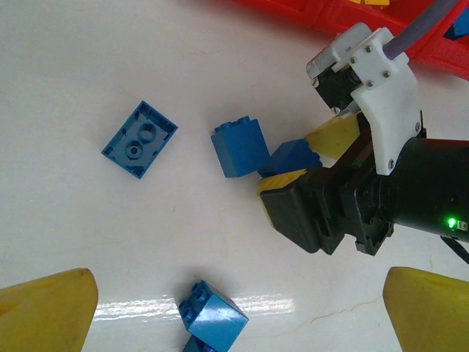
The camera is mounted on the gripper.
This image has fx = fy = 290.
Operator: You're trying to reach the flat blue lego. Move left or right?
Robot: left
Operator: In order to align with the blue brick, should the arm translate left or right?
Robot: left
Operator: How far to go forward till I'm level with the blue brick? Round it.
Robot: approximately 8 cm
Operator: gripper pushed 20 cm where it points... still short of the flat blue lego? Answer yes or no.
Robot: no
